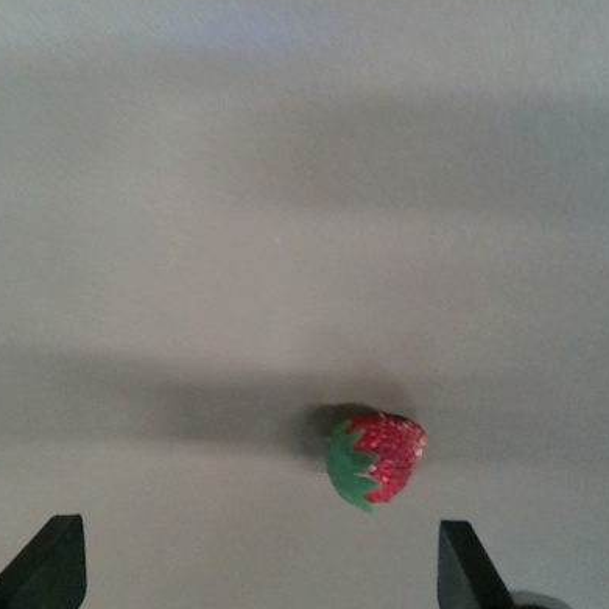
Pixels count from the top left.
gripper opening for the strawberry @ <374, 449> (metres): 0.030
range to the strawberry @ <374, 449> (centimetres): 19.8
